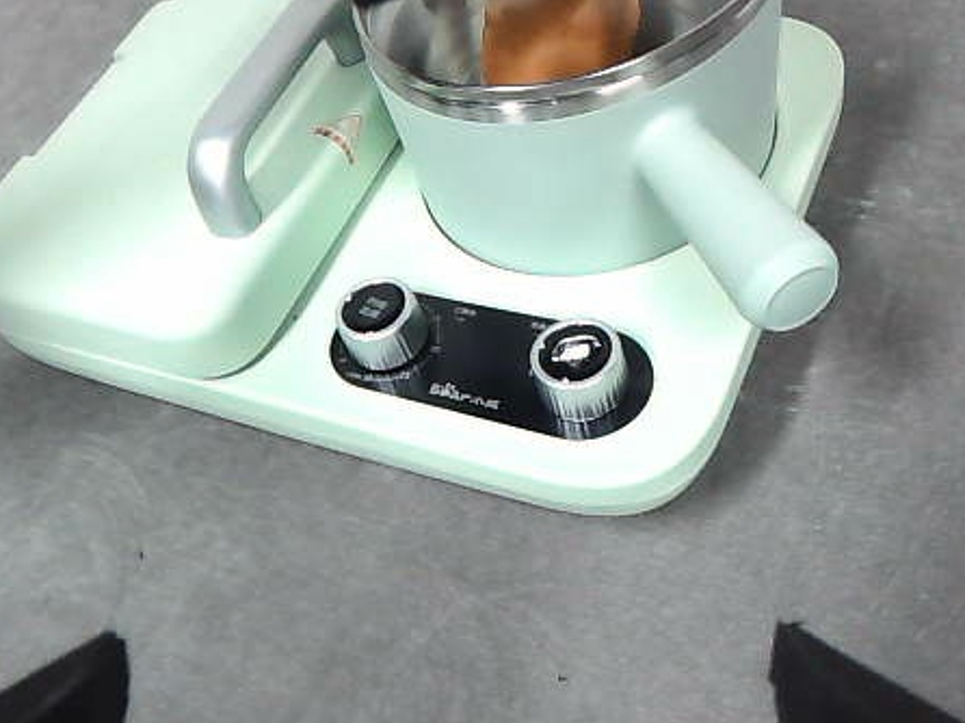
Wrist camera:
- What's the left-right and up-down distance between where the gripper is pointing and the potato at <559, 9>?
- I'd say 1.6 inches to the right and 3.4 inches up.
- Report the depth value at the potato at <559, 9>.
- Approximately 14.1 inches.
